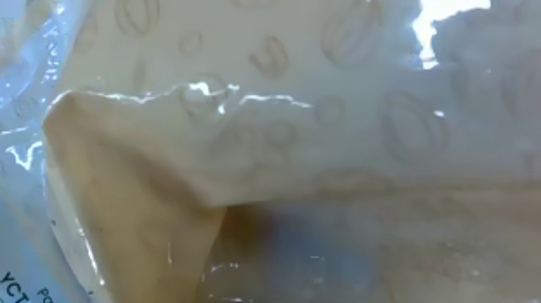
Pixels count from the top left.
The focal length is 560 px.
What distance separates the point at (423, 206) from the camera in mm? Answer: About 119 mm.
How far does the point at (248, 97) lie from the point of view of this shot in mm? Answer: About 109 mm.
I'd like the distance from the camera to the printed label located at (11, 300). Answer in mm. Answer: About 122 mm.
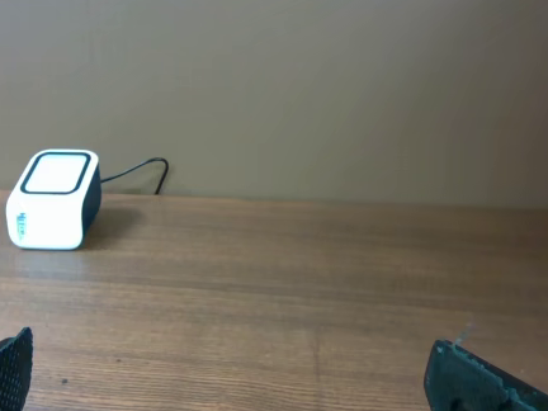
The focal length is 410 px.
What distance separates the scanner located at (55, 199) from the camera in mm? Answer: About 449 mm.
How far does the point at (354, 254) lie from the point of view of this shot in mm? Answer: About 505 mm.
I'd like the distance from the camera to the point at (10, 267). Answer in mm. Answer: About 425 mm.
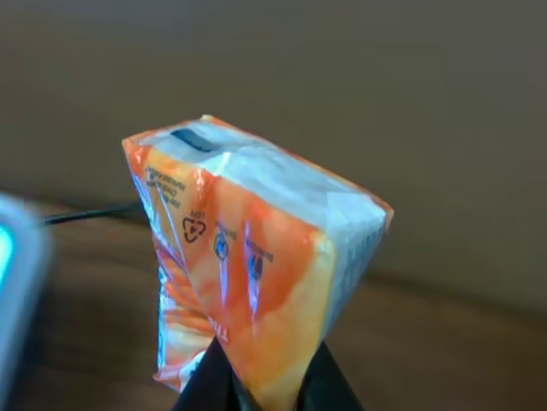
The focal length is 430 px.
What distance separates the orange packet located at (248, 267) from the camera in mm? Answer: About 65 mm.
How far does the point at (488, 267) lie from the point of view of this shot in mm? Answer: About 313 mm.
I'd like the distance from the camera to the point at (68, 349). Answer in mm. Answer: About 228 mm.
